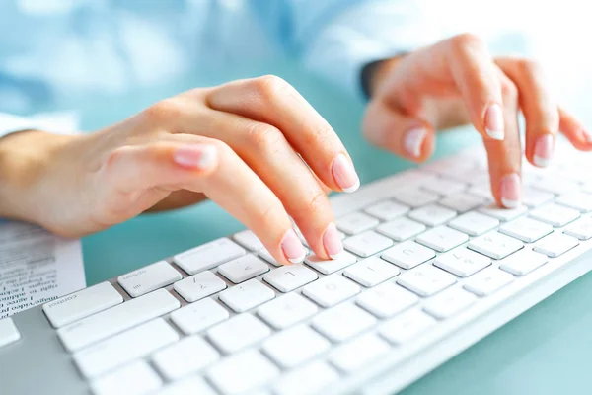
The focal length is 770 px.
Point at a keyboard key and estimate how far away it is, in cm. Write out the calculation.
Location: (116, 319)
Opposite edges: (61, 341), (174, 297)
Span in pixels = √((174 - 61)² + (341 - 297)²) = 121 px
True span ≈ 3.7 cm
Distance from the camera = focal length · true span / span in pixels = 770 · 3.7 / 121 = 23.5 cm
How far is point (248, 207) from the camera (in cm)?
25.8
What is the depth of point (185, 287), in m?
0.251
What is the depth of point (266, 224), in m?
0.257
